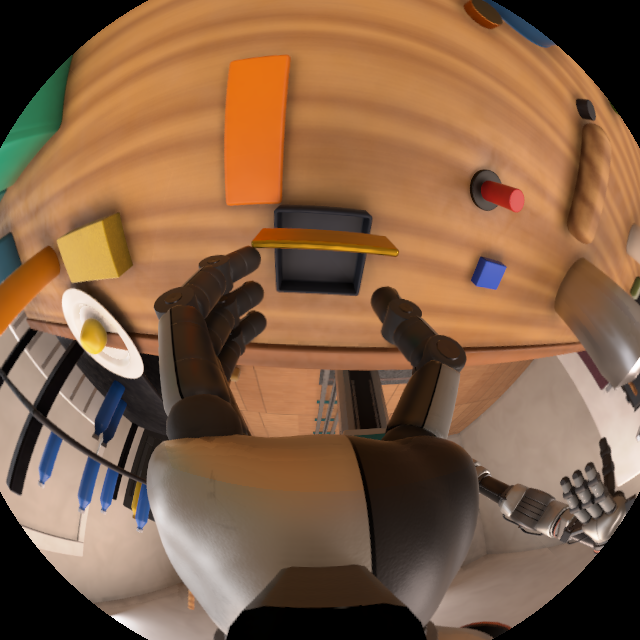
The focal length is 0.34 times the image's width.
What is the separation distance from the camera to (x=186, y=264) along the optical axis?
7.84 inches

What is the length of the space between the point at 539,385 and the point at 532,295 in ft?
10.197

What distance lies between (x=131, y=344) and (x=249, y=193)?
29.7 cm

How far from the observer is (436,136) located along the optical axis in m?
0.123

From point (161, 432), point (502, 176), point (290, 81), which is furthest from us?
point (161, 432)

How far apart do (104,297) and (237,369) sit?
5.194 ft

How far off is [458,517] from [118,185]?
321 millimetres

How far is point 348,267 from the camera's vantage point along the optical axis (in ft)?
0.675

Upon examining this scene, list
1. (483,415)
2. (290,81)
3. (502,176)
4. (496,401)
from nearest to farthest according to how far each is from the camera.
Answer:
(290,81), (502,176), (496,401), (483,415)

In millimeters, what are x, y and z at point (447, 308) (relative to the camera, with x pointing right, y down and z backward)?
(160, -14, -242)

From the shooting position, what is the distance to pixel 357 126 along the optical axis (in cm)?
12.5

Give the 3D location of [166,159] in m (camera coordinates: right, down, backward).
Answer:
(-0.141, -0.147, -0.127)

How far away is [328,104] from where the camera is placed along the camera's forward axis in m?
0.112

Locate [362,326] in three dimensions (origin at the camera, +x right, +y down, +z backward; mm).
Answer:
(51, 8, -258)

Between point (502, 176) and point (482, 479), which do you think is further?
point (482, 479)

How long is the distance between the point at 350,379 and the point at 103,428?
1.181 metres

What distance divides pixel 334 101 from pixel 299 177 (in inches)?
2.94

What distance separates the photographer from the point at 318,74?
0.093m

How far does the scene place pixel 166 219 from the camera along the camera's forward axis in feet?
0.541

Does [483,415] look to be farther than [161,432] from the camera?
Yes

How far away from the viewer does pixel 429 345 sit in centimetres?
8.9

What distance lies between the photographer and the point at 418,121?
11.6cm
